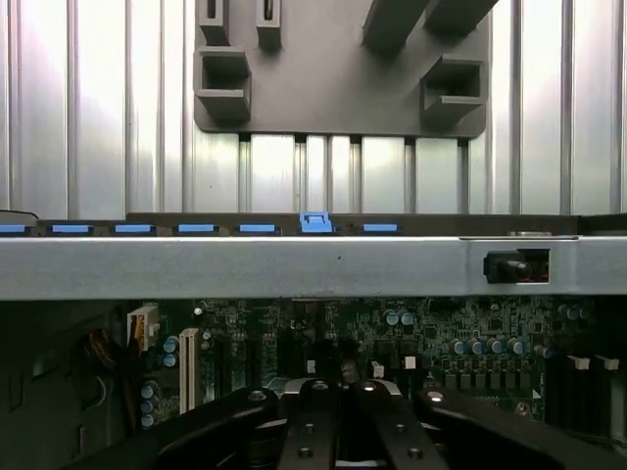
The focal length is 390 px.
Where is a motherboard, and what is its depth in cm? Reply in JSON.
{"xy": [486, 348], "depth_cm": 26.2}
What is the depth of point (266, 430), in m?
0.10
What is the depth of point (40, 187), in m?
0.27
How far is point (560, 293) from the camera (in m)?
0.11
